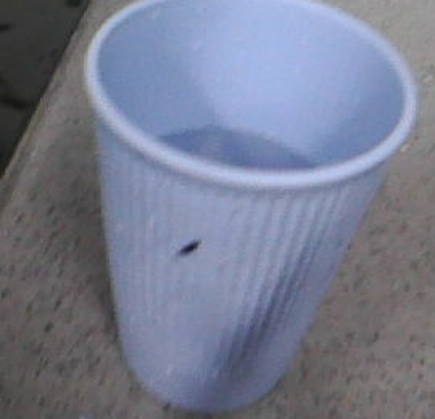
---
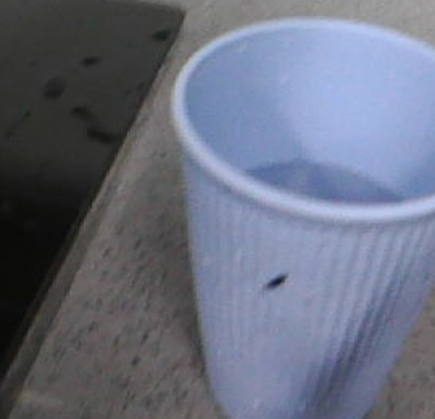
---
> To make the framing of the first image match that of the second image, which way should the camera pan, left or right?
left
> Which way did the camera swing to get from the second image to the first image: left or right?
right
